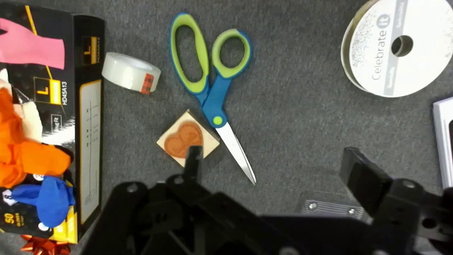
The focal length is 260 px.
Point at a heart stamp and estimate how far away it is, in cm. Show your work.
Pixel: (188, 137)
Edge pixels: (167, 152), (200, 128)
Span in pixels = sqrt((200 - 167)^2 + (152 - 128)^2) = 41 px
Physical span ≈ 4.6 cm
Distance = focal length * physical span / span in pixels = 260 * 4.6 / 41 = 29.2 cm
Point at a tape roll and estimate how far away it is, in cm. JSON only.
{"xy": [132, 73], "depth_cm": 23.9}
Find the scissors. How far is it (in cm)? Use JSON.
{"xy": [210, 95], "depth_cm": 28.0}
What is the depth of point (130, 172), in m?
0.326
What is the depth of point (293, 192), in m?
0.328
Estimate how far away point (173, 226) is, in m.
0.116
